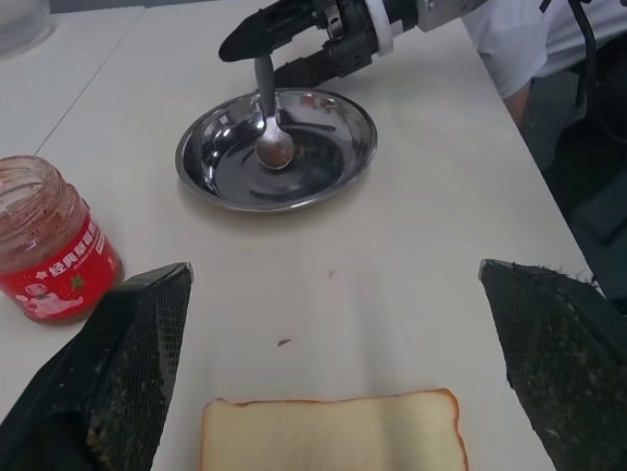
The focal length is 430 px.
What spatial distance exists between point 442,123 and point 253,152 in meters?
0.15

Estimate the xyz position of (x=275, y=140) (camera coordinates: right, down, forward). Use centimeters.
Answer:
(-2.8, -6.9, 31.6)

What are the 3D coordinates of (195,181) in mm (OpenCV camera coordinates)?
(-78, -36, 282)

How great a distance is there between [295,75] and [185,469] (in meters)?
0.29

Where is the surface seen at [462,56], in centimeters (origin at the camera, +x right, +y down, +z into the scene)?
(13.7, -16.6, 39.8)

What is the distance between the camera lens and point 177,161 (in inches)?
11.42

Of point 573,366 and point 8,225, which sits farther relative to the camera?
point 8,225

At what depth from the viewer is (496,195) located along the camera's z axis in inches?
10.92

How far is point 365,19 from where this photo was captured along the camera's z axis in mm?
295

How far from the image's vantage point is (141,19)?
1.844 ft

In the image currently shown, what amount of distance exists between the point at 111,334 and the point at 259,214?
222mm

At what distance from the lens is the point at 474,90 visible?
357mm

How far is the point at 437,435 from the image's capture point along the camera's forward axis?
0.582 feet

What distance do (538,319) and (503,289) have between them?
0.01m

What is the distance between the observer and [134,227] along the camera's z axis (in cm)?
28.7

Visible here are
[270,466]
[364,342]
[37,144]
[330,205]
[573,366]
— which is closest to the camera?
[573,366]

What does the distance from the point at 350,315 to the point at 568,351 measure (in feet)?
0.53

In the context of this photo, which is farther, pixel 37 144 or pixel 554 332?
pixel 37 144

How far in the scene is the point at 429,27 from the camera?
12.70 inches

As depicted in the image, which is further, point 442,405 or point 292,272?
point 292,272

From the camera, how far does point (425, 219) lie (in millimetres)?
268

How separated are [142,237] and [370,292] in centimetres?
15.3

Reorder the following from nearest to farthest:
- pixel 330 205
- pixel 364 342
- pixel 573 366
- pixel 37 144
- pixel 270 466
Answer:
pixel 573 366, pixel 270 466, pixel 364 342, pixel 330 205, pixel 37 144
